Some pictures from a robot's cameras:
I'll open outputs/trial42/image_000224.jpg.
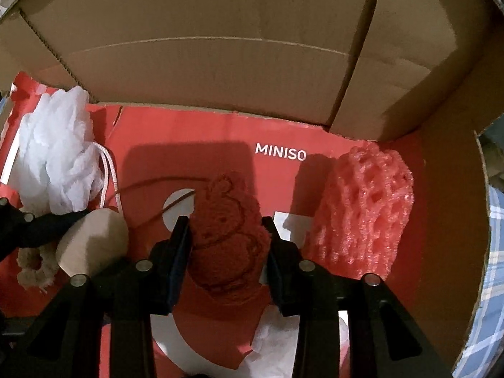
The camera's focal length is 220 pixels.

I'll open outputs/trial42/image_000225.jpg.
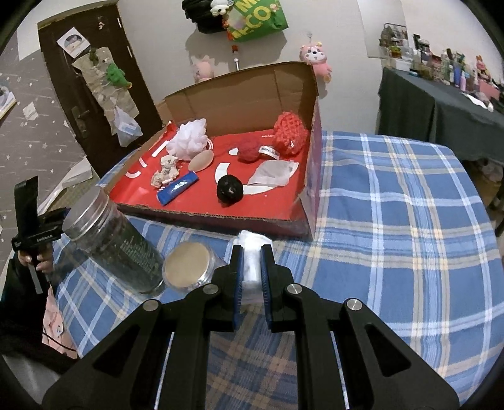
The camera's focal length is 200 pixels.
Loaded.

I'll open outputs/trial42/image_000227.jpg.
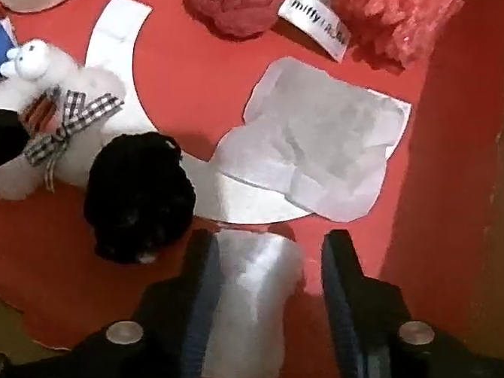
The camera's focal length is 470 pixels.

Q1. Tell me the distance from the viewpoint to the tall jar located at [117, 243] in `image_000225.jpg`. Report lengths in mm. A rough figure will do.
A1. 139 millimeters

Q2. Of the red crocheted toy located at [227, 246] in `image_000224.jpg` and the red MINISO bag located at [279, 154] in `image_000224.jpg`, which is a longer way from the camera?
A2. the red MINISO bag

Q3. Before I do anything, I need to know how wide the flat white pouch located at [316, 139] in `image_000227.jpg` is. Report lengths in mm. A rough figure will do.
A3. 56 millimeters

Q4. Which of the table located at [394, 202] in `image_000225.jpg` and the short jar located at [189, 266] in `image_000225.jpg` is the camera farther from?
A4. the table

